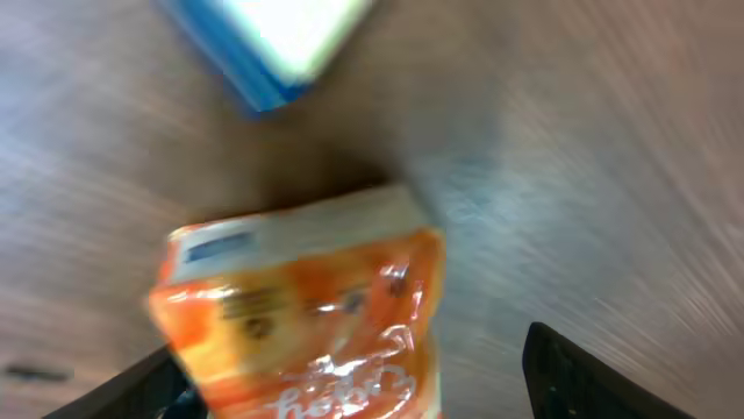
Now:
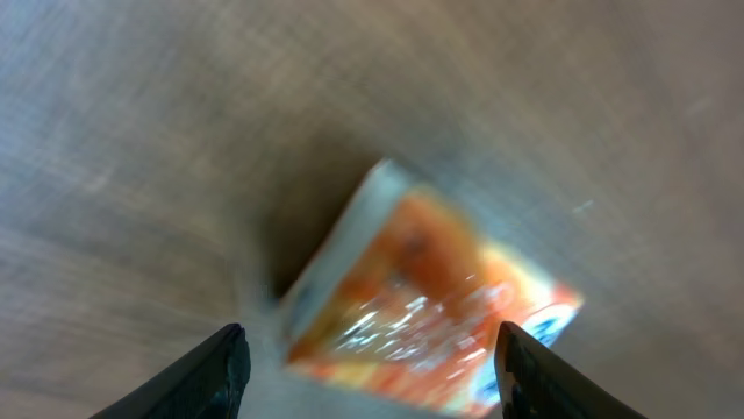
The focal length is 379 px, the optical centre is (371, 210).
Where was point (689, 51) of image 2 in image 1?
out of view
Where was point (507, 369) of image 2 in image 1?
on the gripper
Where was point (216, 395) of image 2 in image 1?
on the gripper
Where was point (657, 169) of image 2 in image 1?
out of view
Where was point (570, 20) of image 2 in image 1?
out of view
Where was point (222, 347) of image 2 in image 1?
on the gripper
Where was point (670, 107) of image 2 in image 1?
out of view
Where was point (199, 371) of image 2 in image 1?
on the gripper
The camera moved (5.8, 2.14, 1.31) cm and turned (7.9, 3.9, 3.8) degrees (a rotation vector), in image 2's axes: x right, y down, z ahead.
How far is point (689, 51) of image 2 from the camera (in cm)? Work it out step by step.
Match in image 1: out of view, so can't triangulate
Estimated depth ≈ 13.7 cm
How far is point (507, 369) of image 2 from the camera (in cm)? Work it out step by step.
Match in image 1: it moves with the camera, so can't triangulate
Estimated depth ≈ 8.7 cm
